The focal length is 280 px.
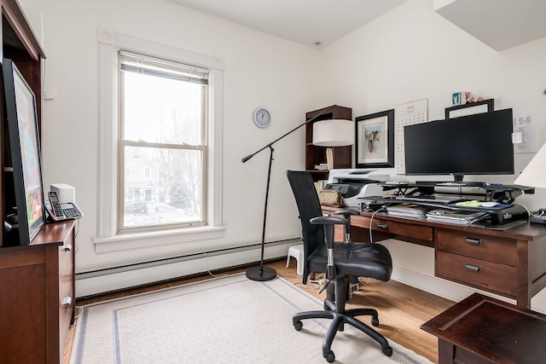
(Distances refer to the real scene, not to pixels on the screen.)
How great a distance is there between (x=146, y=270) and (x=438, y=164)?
2566 mm

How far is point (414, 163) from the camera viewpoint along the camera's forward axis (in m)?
2.17

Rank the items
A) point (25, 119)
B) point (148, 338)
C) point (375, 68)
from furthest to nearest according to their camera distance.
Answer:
point (375, 68) → point (148, 338) → point (25, 119)

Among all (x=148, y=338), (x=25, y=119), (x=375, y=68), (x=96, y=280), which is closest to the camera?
(x=25, y=119)

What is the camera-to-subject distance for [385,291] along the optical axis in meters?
2.42

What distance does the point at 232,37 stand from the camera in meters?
2.95

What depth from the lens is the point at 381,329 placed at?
1829 mm

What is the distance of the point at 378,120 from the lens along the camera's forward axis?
111 inches

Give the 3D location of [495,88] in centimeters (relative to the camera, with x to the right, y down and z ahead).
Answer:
(162, -68, 202)

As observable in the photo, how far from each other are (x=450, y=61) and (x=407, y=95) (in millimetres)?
405

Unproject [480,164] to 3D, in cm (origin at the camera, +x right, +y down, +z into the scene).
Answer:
(135, -11, 180)

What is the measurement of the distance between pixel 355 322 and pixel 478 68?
80.9 inches

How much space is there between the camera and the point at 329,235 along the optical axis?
154 cm

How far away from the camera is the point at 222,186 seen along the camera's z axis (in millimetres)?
2900

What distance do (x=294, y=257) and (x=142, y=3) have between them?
2.81 meters

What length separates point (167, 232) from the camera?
8.56 ft

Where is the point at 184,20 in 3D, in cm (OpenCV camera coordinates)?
(-85, -156, 267)

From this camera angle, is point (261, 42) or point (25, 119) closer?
point (25, 119)

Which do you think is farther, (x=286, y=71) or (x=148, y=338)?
(x=286, y=71)

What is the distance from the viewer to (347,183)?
257 centimetres

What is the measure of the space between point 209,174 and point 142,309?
1.34 meters

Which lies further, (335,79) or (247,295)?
(335,79)

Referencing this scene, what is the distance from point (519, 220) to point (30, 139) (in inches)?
105
